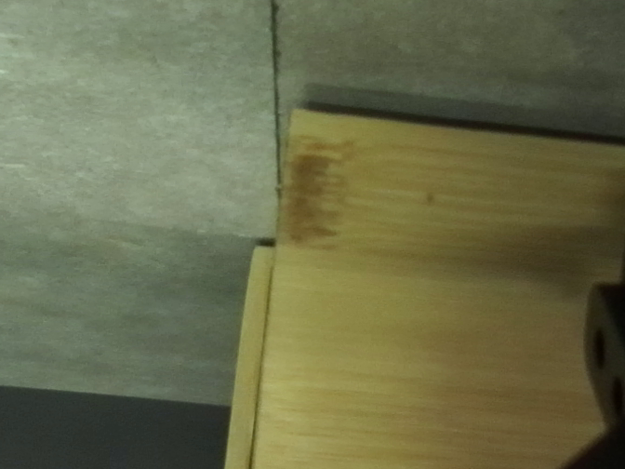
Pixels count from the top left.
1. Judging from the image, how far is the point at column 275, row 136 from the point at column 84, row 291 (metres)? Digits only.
0.16
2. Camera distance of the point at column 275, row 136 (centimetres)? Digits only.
22
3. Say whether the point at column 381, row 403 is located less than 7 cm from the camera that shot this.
nope
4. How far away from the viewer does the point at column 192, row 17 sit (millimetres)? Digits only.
177
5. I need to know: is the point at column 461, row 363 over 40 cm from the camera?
nope
